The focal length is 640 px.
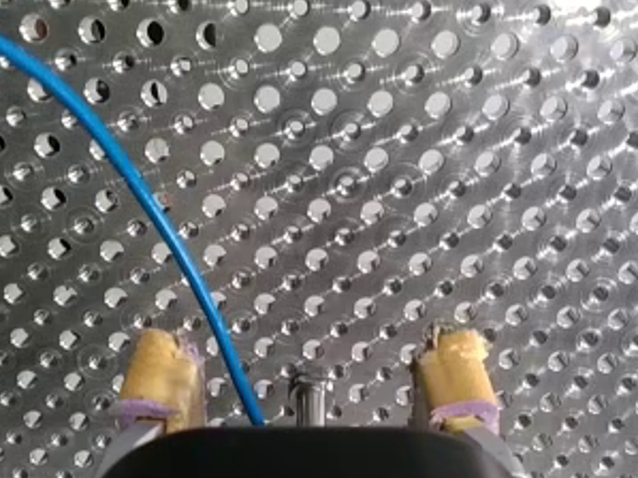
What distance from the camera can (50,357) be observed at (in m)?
0.27

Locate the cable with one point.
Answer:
(167, 235)

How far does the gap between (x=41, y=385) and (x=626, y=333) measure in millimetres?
243

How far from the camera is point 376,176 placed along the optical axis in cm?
23.8

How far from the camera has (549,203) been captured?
0.24 metres

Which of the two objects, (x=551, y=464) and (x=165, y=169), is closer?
(x=165, y=169)

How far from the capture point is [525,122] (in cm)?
23.2

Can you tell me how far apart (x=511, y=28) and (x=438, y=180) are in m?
0.06

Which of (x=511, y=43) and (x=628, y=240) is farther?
(x=628, y=240)

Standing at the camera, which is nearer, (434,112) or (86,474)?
(434,112)

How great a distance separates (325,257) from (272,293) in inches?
1.03

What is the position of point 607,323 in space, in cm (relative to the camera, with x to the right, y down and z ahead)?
(11.5, 3.4, 26.0)

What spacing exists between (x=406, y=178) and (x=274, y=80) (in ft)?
0.20

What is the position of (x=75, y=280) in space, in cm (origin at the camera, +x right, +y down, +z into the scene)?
(-9.7, 1.7, 25.2)

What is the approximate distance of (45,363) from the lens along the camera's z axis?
0.872 ft

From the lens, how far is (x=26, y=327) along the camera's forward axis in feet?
0.85

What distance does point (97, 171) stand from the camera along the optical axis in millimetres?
237

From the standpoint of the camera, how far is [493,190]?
0.24m
